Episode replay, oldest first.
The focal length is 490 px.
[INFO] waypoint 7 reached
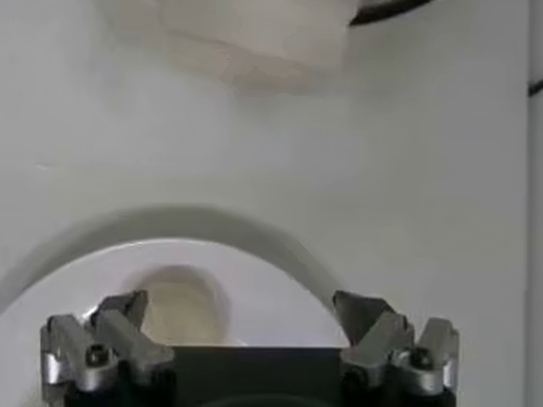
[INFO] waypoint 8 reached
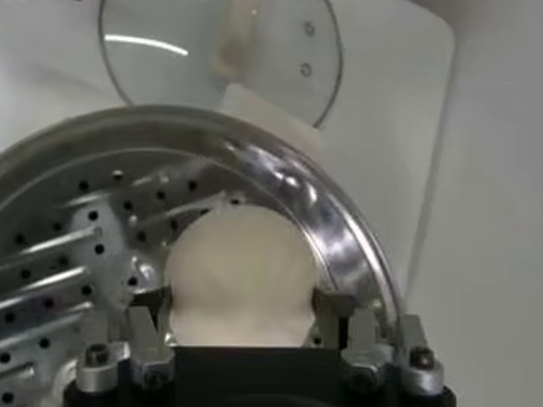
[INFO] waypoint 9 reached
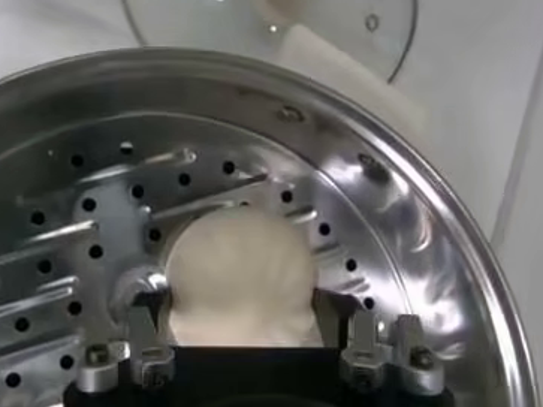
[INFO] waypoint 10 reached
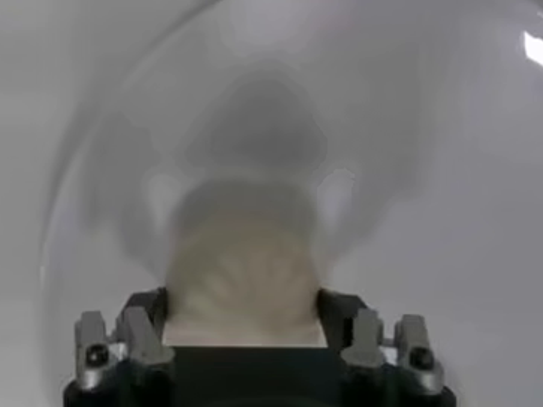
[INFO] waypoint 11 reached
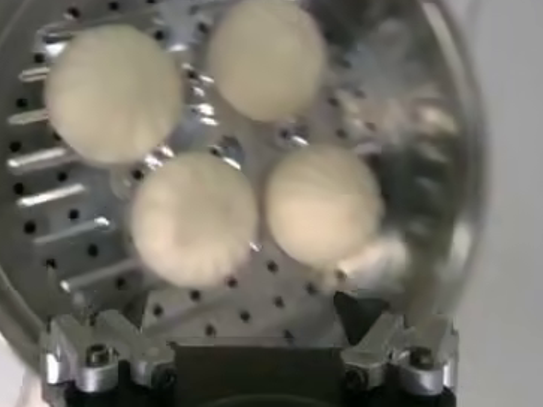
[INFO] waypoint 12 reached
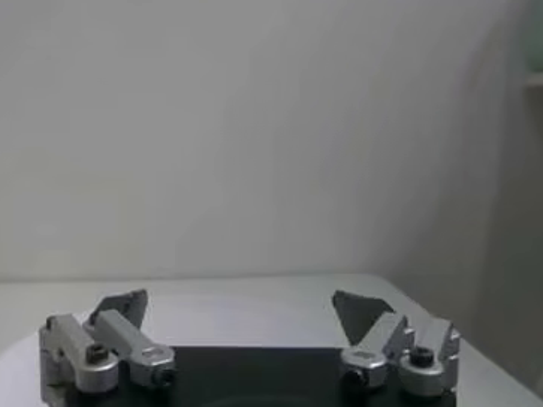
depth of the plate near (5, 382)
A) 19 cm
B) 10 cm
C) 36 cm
C)
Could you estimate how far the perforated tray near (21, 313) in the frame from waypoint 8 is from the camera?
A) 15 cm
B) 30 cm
B)
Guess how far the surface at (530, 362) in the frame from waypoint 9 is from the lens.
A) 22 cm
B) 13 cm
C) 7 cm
A)
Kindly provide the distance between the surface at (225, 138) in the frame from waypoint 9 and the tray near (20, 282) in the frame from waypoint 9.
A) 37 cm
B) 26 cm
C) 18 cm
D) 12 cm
D)
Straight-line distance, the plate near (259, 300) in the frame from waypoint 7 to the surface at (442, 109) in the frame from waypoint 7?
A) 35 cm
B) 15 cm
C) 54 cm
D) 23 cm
D)
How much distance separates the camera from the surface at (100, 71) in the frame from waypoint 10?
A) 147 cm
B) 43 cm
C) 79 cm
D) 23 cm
D)
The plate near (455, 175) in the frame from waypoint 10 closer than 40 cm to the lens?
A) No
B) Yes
B)
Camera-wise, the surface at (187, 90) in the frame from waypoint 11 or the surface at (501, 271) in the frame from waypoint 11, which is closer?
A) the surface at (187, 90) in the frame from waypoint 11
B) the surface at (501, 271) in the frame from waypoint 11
A)
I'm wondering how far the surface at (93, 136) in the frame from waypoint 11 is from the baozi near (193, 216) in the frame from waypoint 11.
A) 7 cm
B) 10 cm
A)
